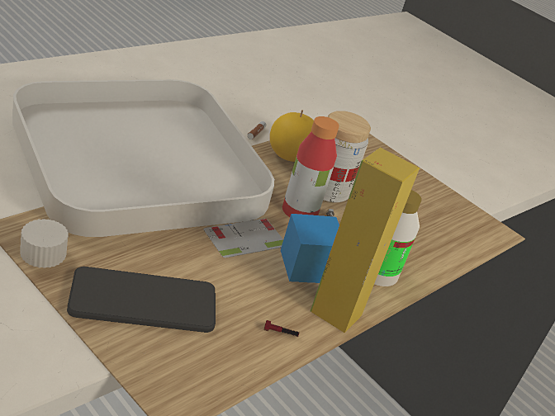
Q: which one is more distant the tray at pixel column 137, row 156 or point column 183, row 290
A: I think the tray at pixel column 137, row 156.
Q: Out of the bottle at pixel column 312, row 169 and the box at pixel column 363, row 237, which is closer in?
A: The box, by the look of it.
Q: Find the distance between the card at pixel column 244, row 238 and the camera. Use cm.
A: 91.4 cm or so.
